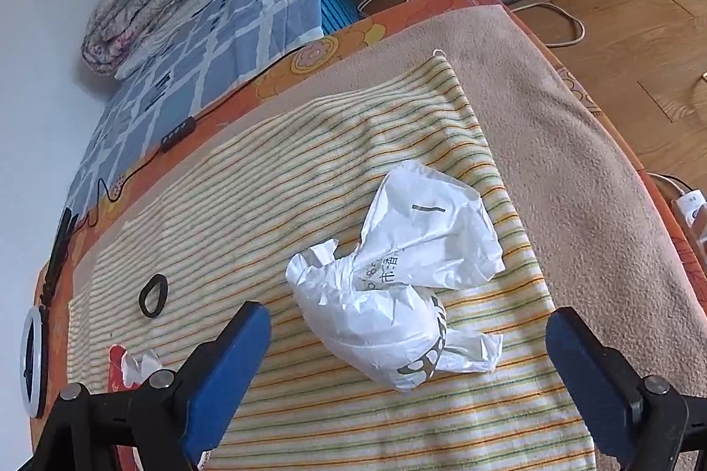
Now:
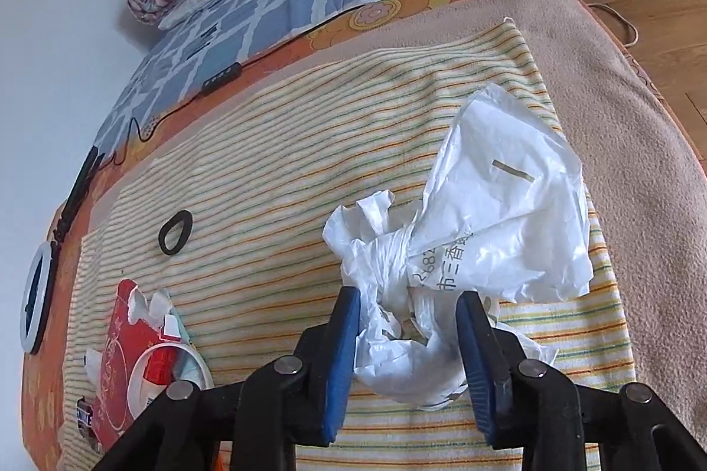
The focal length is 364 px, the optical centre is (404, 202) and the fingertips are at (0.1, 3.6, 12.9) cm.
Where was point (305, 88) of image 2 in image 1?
[254, 144]
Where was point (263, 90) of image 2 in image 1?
[217, 148]
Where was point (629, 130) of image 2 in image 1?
[563, 153]
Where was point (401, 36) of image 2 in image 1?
[338, 80]
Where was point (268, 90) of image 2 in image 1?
[221, 148]
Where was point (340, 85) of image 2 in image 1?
[285, 139]
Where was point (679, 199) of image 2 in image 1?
[617, 217]
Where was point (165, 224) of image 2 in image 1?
[143, 288]
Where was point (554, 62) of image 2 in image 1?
[485, 91]
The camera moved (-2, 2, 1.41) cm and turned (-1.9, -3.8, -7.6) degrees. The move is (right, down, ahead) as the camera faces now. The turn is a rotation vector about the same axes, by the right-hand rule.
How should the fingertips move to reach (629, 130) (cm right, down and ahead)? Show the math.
In image 1: (563, 153)
Lens distortion: too large to triangulate
Depth ~ 18.3 cm
Right of the camera ~ 13.3 cm
Down from the camera ~ -4.3 cm
Offset = (right, down, depth) - fingertips = (13.3, -4.3, 18.3) - (0.1, 3.6, 12.9) = (13.2, -7.9, 5.4) cm
If I closed now, would that point be between the fingertips? no
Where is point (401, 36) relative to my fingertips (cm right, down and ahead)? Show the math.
In image 1: (338, 80)
Lens distortion: too large to triangulate
Depth ~ 28.2 cm
Right of the camera ~ -0.2 cm
Down from the camera ~ -13.9 cm
Offset = (right, down, depth) - fingertips = (-0.2, -13.9, 28.2) - (0.1, 3.6, 12.9) = (-0.3, -17.5, 15.3) cm
If I closed now, would that point be between the fingertips? no
